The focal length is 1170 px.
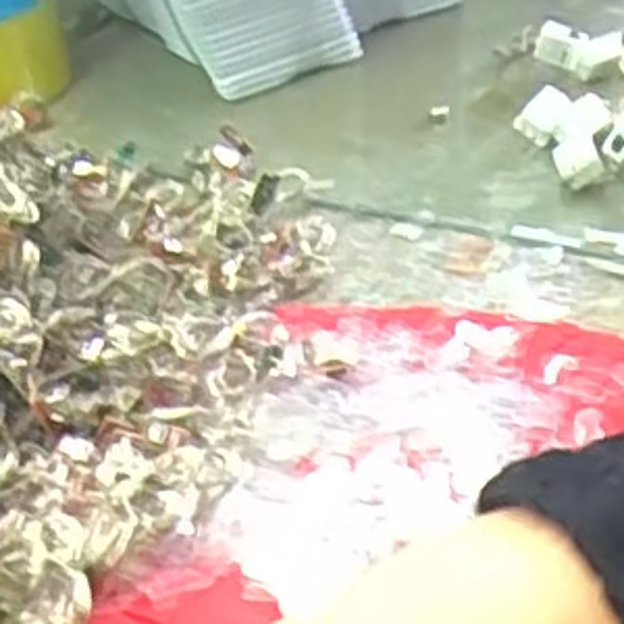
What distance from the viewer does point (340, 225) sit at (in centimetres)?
54.6

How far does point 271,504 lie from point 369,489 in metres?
0.03

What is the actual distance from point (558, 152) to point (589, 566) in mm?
373

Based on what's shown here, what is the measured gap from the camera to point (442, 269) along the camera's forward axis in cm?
50.4

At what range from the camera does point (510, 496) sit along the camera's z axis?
0.763ft

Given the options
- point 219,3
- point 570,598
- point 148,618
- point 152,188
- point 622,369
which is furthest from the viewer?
point 219,3

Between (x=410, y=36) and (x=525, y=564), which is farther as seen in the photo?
(x=410, y=36)

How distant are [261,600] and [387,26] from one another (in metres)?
0.49

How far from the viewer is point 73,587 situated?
34.7 centimetres

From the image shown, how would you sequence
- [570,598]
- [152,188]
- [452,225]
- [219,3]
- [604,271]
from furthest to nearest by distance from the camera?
1. [219,3]
2. [152,188]
3. [452,225]
4. [604,271]
5. [570,598]

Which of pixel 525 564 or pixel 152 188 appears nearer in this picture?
pixel 525 564

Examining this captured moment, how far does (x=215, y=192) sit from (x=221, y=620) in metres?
0.28

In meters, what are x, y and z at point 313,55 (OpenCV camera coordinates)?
(0.001, -0.158, 0.715)

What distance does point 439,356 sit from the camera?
1.457 feet

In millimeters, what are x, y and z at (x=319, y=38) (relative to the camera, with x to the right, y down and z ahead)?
(4, -168, 712)

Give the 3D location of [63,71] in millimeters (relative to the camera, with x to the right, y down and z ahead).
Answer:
(-163, -158, 773)

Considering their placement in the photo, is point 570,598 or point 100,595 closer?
point 570,598

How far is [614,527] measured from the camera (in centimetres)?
20.6

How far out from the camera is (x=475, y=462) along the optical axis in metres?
0.39

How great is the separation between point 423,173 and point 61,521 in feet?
0.90

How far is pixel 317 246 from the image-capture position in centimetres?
53.6

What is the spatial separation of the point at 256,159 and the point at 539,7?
0.951 ft

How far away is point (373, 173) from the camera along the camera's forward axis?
589 millimetres
